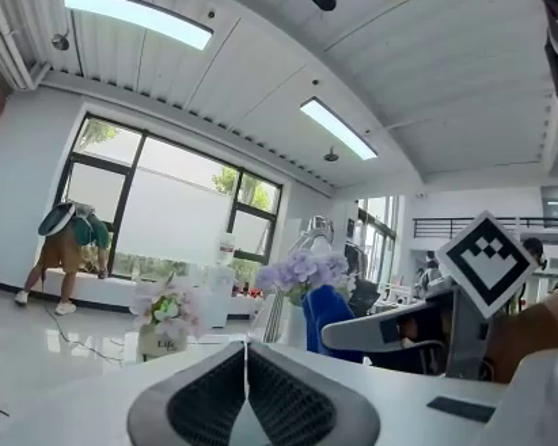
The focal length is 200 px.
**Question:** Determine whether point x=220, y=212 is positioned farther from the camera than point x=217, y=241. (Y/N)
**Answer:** Y

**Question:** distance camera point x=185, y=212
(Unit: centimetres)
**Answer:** That's 291 cm.

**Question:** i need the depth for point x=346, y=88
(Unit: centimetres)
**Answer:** Approximately 173 cm.

